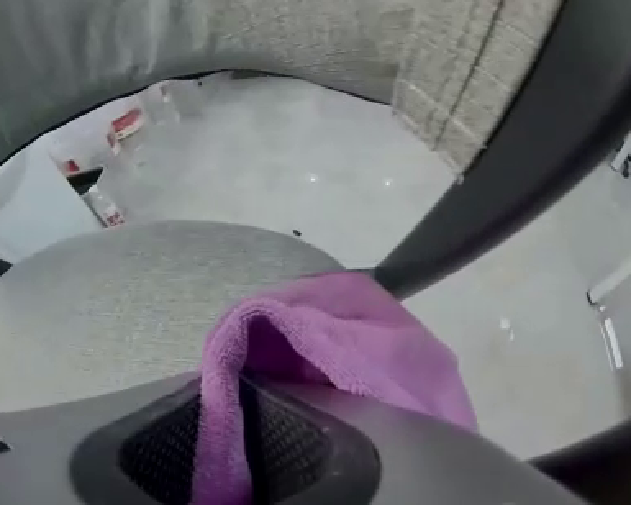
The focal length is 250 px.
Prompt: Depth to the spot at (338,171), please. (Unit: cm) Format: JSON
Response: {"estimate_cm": 95.3}

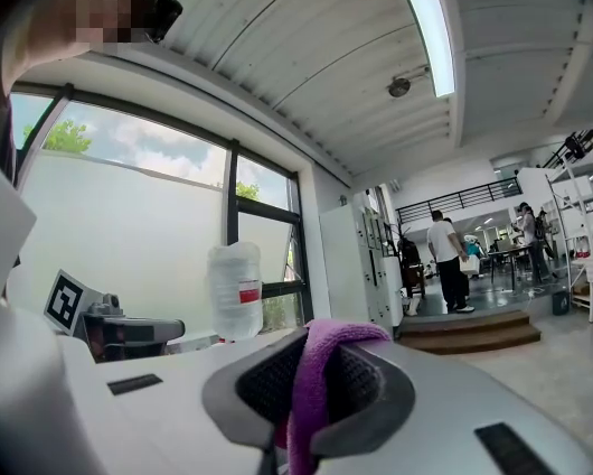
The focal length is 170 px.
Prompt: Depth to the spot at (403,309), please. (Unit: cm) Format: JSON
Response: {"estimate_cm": 228.7}

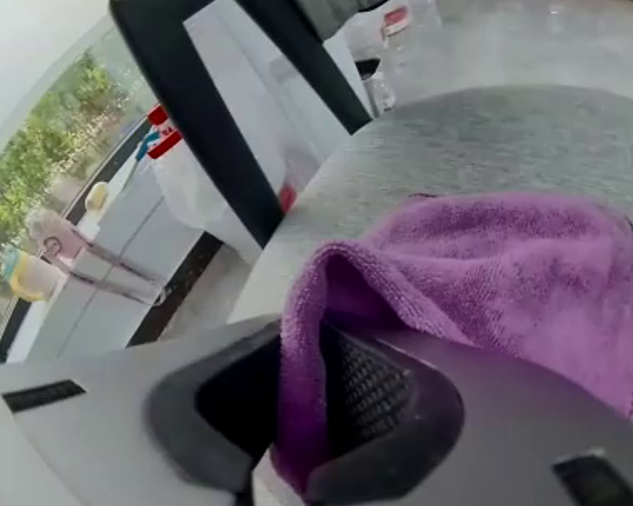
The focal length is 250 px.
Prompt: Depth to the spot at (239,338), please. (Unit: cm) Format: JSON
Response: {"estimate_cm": 9.0}

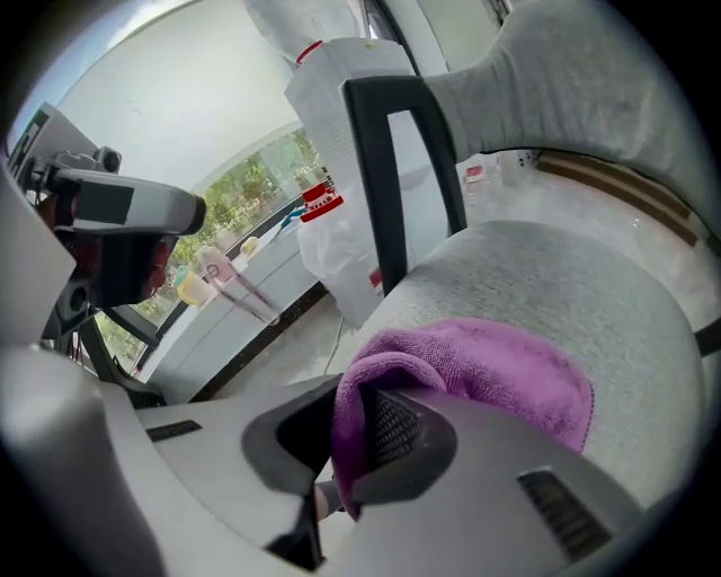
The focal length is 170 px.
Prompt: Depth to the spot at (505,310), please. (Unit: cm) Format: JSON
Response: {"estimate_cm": 11.7}

